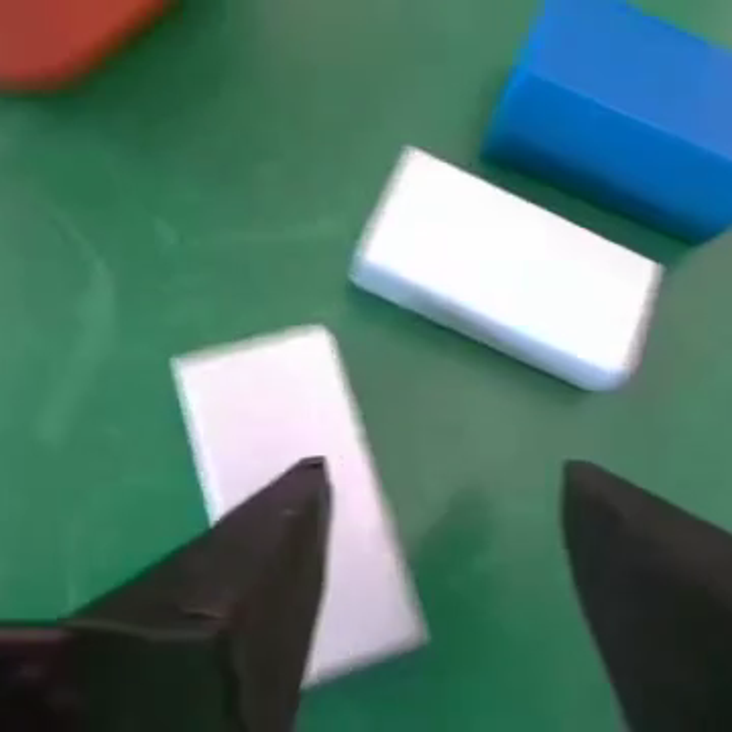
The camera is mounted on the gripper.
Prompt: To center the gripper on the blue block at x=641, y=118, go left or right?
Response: right

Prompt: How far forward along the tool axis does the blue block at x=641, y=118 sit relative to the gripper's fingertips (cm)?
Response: 4.5 cm

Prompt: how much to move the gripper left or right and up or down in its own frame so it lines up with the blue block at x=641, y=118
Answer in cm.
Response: 4.1 cm to the right / 5.8 cm up

